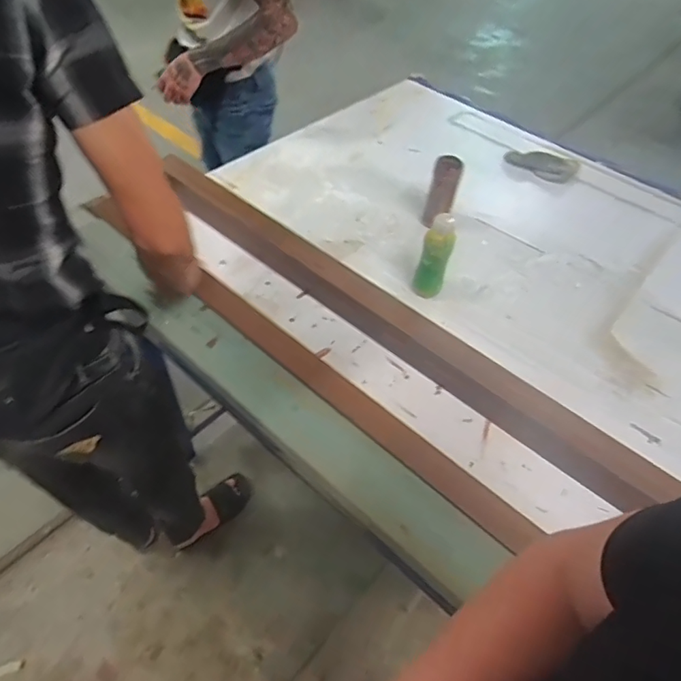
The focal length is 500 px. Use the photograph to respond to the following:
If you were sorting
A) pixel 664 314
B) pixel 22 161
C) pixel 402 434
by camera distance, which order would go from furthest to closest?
pixel 664 314 > pixel 402 434 > pixel 22 161

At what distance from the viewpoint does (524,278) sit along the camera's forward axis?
1074mm

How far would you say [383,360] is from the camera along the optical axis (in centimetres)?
91.2

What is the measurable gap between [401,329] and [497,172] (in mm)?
718

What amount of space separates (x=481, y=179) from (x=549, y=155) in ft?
0.640

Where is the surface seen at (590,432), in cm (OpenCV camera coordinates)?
(37.2, 13.6, 74.2)

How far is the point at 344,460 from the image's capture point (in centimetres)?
75.8

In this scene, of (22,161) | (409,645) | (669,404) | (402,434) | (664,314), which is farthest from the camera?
(409,645)

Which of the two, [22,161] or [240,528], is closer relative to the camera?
[22,161]

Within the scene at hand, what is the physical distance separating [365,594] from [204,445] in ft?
2.192

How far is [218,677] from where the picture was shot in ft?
4.092

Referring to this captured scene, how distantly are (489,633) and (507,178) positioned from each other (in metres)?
1.204

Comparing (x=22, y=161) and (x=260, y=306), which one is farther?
(x=260, y=306)

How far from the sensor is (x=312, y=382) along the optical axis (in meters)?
0.840

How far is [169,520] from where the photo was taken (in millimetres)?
1224

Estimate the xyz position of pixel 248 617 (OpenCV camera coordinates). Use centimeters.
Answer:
(-24.2, 73.1, 131.9)

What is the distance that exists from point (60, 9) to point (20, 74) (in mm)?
76

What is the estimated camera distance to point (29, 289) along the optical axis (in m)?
0.569

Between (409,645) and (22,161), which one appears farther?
(409,645)

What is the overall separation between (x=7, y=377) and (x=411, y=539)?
0.556 m

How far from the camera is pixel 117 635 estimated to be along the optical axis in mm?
1275

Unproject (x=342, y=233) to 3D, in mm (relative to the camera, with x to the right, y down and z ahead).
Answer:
(5, -240, 1124)

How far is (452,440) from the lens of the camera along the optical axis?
0.813 m
